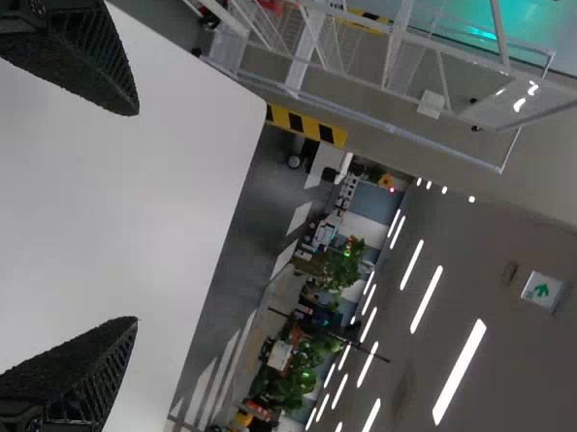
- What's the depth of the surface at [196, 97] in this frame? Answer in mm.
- 400 millimeters
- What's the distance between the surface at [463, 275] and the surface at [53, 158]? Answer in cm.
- 566.9 centimeters
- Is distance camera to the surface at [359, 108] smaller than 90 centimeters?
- no
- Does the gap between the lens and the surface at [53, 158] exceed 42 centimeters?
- no
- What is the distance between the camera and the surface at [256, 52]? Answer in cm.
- 217.4 centimeters
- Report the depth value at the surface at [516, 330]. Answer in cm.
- 334.6 centimeters
